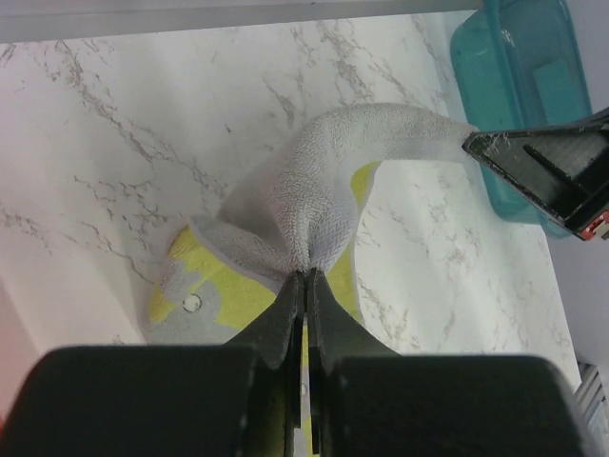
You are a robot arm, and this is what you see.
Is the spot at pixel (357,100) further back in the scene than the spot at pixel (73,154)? Yes
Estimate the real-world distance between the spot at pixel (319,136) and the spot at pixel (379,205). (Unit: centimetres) 26.0
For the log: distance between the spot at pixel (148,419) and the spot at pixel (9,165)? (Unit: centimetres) 29.5
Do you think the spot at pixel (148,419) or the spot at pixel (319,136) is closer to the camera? spot at pixel (148,419)
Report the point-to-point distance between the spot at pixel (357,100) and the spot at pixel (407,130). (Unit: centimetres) 22.0
